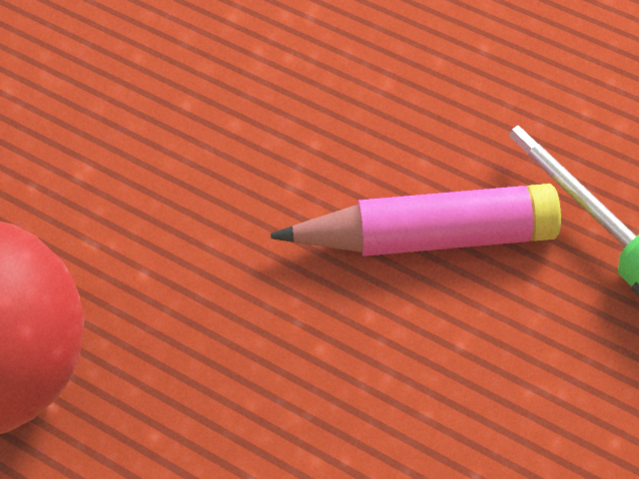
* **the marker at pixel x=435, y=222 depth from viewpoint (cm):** 39.0
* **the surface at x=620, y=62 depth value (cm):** 44.4
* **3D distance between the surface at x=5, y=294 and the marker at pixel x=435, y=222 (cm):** 13.4
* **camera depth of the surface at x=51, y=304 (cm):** 34.2
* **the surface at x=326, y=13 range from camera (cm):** 45.8
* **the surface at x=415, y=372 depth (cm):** 38.0
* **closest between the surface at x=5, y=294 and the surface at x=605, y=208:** surface at x=5, y=294
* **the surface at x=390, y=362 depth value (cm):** 38.2
